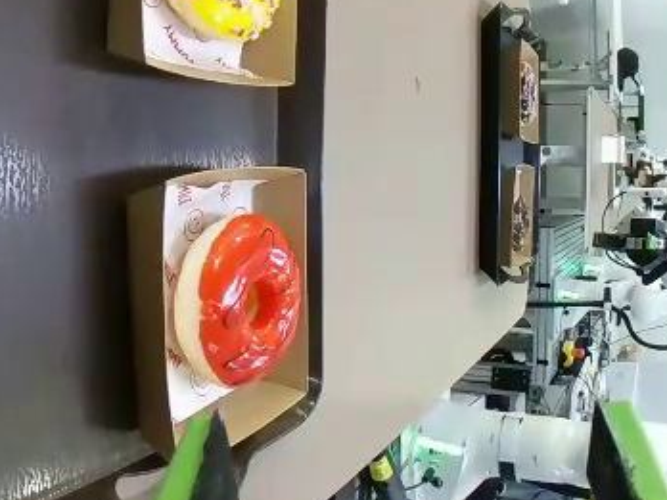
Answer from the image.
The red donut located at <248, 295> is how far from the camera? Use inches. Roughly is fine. Maybe 15 inches.
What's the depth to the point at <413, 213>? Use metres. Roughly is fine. Its depth is about 0.68 metres.
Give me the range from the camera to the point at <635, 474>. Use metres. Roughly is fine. Somewhere near 0.11 metres.
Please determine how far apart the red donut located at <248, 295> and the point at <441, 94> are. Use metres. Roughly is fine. approx 0.45 metres
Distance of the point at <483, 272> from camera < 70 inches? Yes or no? yes
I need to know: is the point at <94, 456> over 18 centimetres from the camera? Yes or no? yes
